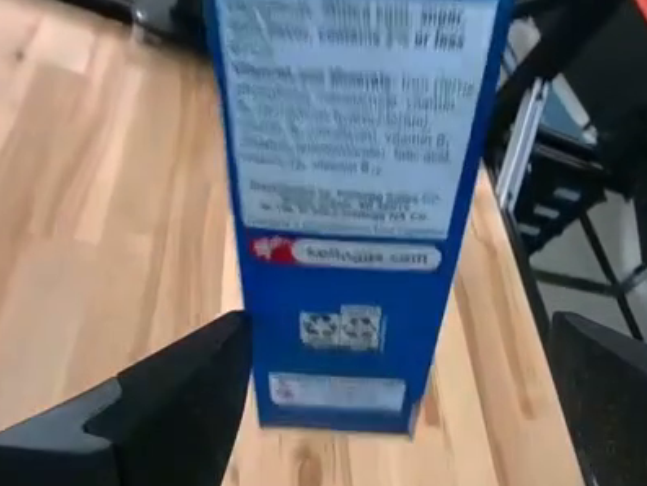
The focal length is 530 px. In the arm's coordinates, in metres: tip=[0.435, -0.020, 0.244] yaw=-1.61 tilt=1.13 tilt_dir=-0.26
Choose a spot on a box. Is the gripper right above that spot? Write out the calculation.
Box: pixel (349, 176)
Going straight down, the gripper lands at: (406, 341)
Error right in the picture ≈ -0.024 m
Error up in the picture ≈ 0.012 m
Picture right, in the arm's axes = (cos(yaw), sin(yaw)) = (cos(-1.61), sin(-1.61)) = (-0.039, -0.999)
Picture up, in the arm's axes = (-sin(yaw), cos(yaw)) = (0.999, -0.039)
Move = error right × picture right + error up × picture up = -0.024 × (-0.039, -0.999) + 0.012 × (0.999, -0.039) = (0.013, 0.024) m
Goal = tip + move = (0.435, -0.020) + (0.013, 0.024) = (0.448, 0.004) m
Distance to move = √(0.013² + 0.024²) = 0.027 m
Lined up (within 0.02 m)? 0.027 ≥ 0.02, so no
